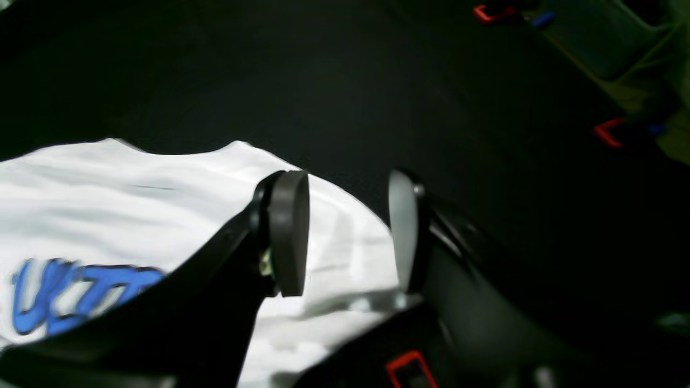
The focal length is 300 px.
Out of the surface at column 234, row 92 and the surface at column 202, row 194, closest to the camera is the surface at column 202, row 194.
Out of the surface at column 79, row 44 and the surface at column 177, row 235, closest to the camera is the surface at column 177, row 235.
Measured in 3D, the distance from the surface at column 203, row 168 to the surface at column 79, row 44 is 26cm.
